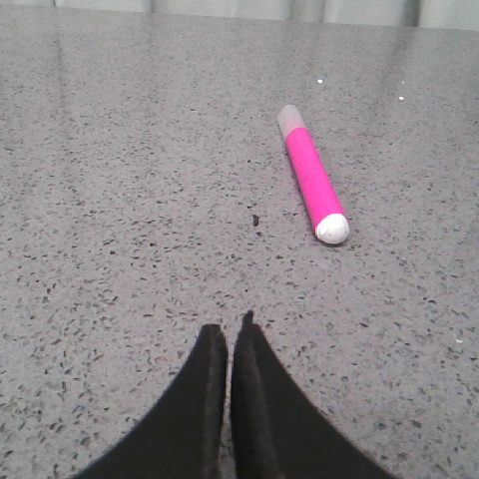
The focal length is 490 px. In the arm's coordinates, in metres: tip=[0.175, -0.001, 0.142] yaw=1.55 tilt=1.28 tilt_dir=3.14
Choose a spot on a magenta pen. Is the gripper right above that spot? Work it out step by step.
Magenta pen: at (311, 175)
Where the gripper would land: (229, 451)
Gap right in the picture ≈ 0.041 m
Gap up in the picture ≈ 0.138 m
Picture right, in the arm's axes = (cos(yaw), sin(yaw)) = (cos(1.55), sin(1.55)) = (0.021, 1.000)
Picture up, in the arm's axes = (-sin(yaw), cos(yaw)) = (-1.000, 0.021)
Move = gap right × picture right + gap up × picture up = 0.041 × (0.021, 1.000) + 0.138 × (-1.000, 0.021) = (-0.137, 0.044) m
Goal = tip + move = (0.175, -0.001) + (-0.137, 0.044) = (0.038, 0.043) m
Length of the move = √((-0.137)² + 0.044²) = 0.144 m
Lined up (within 0.02 m)? 0.144 ≥ 0.02, so no
